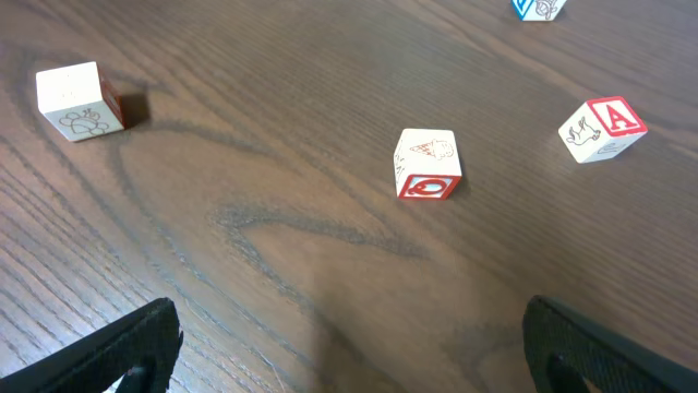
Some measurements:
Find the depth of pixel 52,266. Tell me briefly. Approximately 17.6 centimeters.
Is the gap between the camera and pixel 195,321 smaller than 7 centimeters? No
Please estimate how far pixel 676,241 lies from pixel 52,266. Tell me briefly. approx 35.3 centimeters
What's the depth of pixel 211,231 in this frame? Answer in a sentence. It's 19.2 centimeters away.
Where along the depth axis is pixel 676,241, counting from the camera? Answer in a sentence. Its depth is about 21.5 centimeters.
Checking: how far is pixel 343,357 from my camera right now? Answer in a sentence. It's 16.9 centimeters away.
